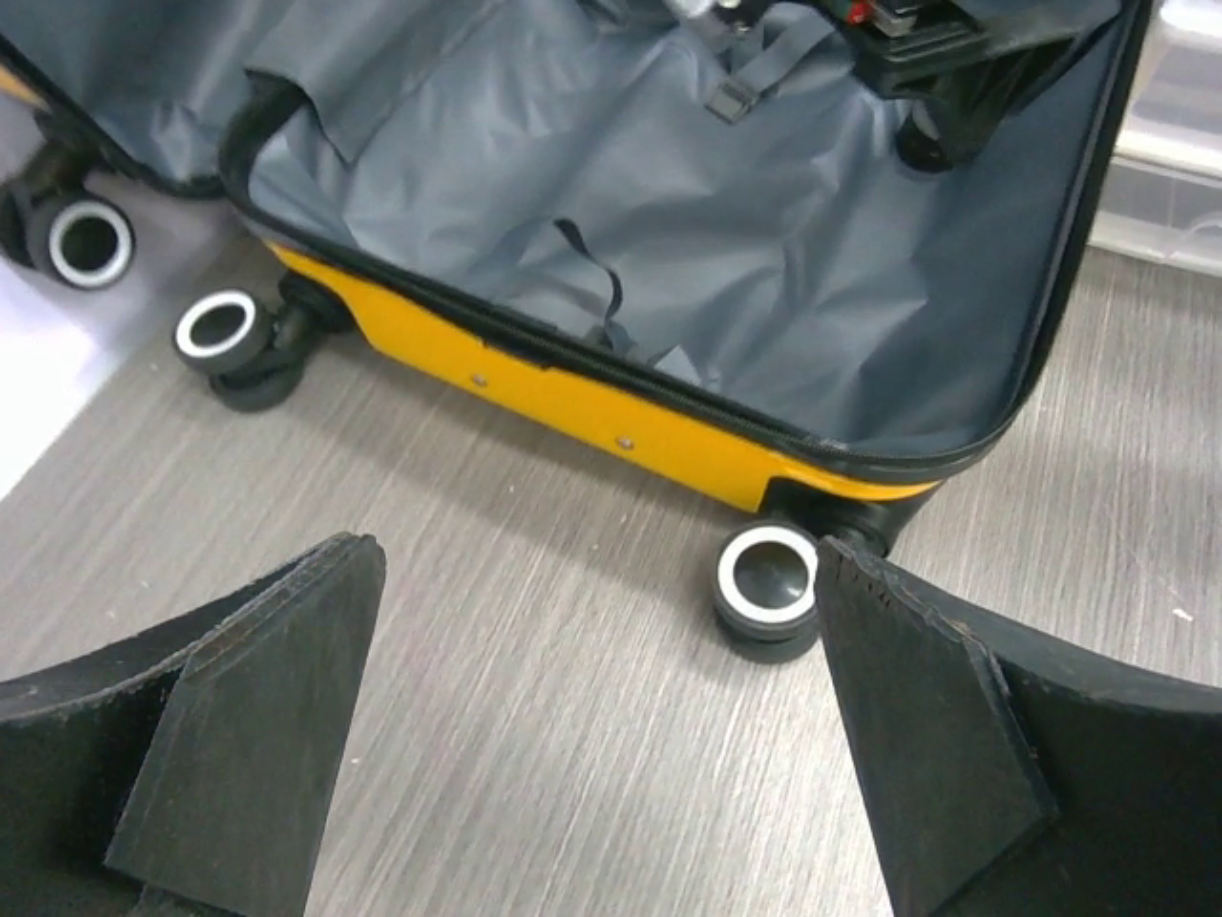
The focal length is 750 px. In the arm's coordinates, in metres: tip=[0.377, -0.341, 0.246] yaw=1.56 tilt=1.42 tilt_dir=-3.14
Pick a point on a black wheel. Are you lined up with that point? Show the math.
Black wheel: at (768, 583)
Spot straight below the gripper: (630, 756)
Gap right in the picture ≈ 0.064 m
Gap up in the picture ≈ 0.064 m
Picture right, in the arm's axes = (cos(yaw), sin(yaw)) = (cos(1.56), sin(1.56)) = (0.011, 1.000)
Picture up, in the arm's axes = (-sin(yaw), cos(yaw)) = (-1.000, 0.011)
Move = gap right × picture right + gap up × picture up = 0.064 × (0.011, 1.000) + 0.064 × (-1.000, 0.011) = (-0.063, 0.065) m
New position = tip + move = (0.377, -0.341) + (-0.063, 0.065) = (0.314, -0.276) m
Distance to move = √((-0.063)² + 0.065²) = 0.091 m
Lined up (within 0.02 m)? 0.091 ≥ 0.02, so no
